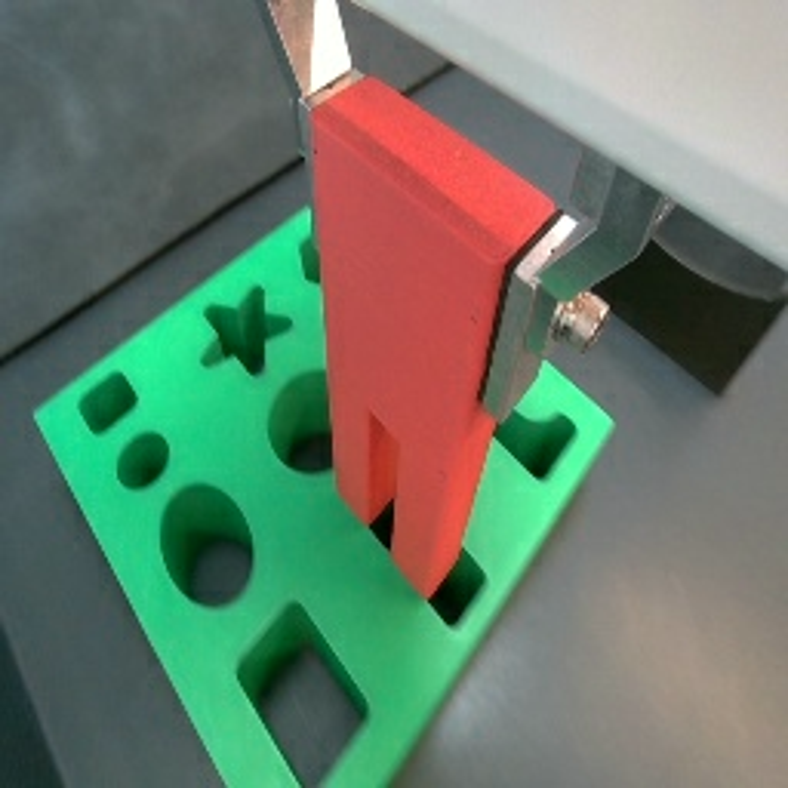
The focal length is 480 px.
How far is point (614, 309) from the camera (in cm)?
38.0
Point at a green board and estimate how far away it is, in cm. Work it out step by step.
Pixel: (201, 435)
Endpoints: (84, 376), (481, 635)
Span in the image = sqrt((481 - 84)^2 + (635 - 376)^2) = 474 px
Physical span ≈ 24.3 cm
Distance from the camera = focal length * physical span / span in the image = 480 * 24.3 / 474 = 24.6 cm
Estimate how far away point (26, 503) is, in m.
0.294
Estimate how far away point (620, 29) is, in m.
0.064
